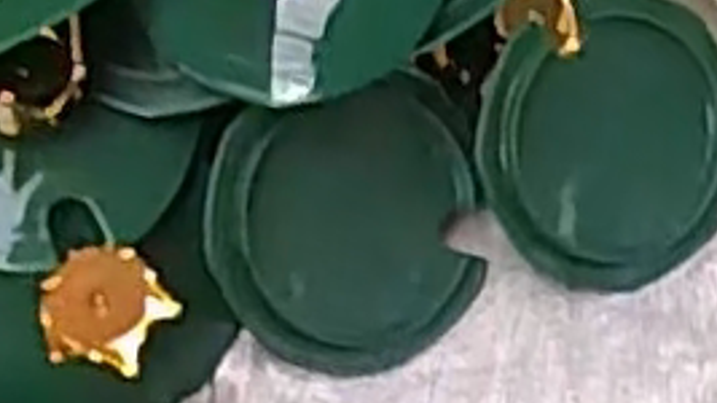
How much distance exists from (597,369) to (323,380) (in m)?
0.067

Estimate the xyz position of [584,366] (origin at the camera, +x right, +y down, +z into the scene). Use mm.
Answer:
(55, 40, 391)

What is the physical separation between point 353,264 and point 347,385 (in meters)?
0.030

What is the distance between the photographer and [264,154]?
38.7 cm

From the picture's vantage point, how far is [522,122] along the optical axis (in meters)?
0.397

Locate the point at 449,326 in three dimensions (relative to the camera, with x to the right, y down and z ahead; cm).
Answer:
(2.3, 3.2, 41.2)

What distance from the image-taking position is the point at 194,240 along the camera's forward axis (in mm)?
386

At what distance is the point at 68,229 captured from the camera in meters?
0.374

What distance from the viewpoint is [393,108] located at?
1.304ft

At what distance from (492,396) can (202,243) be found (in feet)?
0.258

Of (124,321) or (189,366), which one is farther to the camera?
(189,366)

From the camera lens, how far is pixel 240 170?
38.6cm

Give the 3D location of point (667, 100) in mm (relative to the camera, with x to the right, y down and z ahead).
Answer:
(80, -26, 414)

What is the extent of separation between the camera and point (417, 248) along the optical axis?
403 millimetres

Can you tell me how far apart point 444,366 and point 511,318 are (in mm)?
21

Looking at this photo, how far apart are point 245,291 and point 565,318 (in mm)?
80

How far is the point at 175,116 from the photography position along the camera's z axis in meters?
0.386

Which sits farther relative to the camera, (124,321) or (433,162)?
(433,162)

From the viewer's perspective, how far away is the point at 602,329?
0.400 meters

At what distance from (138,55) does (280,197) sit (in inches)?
1.86
